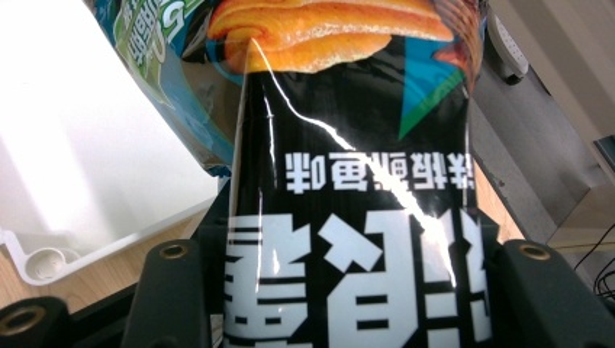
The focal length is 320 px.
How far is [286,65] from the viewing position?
0.202 feet

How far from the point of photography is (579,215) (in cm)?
142.3

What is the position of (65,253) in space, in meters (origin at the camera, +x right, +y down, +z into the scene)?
(-0.135, 0.044, 0.175)

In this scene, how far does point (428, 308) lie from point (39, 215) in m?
0.286

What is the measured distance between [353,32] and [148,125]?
0.903 feet

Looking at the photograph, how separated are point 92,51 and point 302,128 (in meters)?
0.321

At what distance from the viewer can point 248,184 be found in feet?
0.203

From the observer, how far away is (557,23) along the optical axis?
1033 mm

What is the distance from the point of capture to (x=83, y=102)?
0.899ft

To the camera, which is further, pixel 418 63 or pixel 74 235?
pixel 74 235

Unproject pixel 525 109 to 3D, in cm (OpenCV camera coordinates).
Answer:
(112.4, -33.0, 160.7)

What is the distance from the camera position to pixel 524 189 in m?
1.410

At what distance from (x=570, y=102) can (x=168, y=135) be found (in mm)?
1341

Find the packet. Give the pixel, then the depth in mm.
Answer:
(348, 202), 62 mm

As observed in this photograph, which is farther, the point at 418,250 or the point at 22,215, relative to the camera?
the point at 22,215

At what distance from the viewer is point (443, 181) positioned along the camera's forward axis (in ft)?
0.209

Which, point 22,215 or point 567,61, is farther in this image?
point 567,61

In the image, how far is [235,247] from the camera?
2.43 inches
